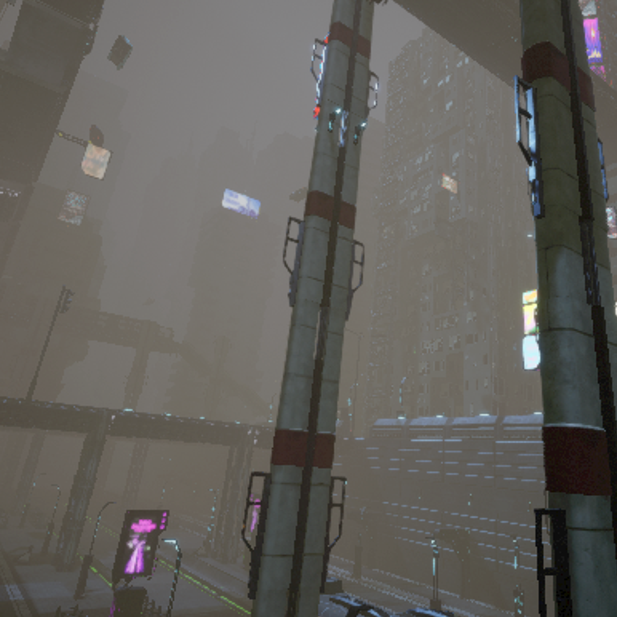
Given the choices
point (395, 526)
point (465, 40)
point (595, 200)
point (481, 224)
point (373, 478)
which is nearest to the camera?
point (595, 200)

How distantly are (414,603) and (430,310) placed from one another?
4161 cm

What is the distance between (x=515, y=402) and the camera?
65.7m

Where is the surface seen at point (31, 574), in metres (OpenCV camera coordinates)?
(-20.09, 19.38, 43.84)

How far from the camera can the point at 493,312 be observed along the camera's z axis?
2580 inches

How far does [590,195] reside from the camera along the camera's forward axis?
10.6 m

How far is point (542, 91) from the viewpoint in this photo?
1095 centimetres

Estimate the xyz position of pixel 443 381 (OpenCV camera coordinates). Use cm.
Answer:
(1942, 990, 7154)

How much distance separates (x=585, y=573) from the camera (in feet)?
27.4

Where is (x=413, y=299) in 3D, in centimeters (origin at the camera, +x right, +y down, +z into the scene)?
(1677, -163, 7845)

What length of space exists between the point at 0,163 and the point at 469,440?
59664 mm

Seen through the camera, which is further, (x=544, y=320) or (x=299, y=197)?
(x=299, y=197)

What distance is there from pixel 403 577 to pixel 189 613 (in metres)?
19.9

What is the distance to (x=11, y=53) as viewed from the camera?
145ft

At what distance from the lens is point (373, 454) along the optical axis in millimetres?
57011

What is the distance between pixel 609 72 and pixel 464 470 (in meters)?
44.5

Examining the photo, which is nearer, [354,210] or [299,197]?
[354,210]

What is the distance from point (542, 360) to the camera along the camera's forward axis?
31.9ft

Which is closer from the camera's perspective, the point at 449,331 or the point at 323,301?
the point at 323,301

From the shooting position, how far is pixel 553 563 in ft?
29.1

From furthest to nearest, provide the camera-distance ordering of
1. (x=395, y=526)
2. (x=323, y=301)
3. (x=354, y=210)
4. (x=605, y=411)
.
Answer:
(x=395, y=526)
(x=354, y=210)
(x=323, y=301)
(x=605, y=411)

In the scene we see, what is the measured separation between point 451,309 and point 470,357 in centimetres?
933

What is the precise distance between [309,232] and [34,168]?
182 ft
